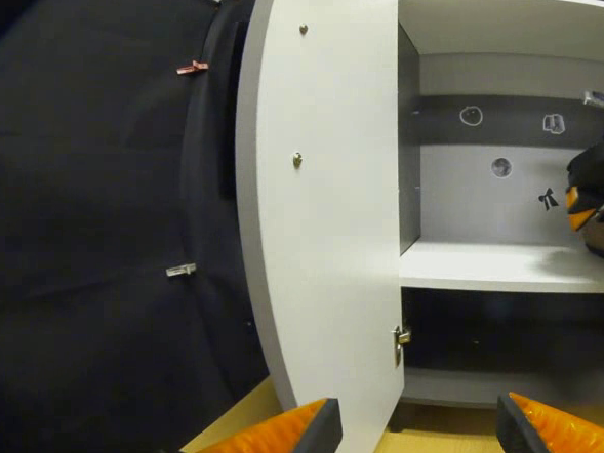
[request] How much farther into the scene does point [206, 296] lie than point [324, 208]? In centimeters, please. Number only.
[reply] 76.7
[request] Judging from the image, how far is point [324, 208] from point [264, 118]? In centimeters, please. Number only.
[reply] 8.4
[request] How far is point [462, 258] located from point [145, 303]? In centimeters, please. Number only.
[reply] 82.6
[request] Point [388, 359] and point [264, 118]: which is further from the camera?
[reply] point [388, 359]
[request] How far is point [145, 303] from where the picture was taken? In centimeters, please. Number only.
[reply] 83.7
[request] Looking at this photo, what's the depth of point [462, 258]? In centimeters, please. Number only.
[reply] 42.1
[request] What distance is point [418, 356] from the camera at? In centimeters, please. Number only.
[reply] 47.6
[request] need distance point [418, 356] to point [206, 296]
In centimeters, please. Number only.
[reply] 70.8
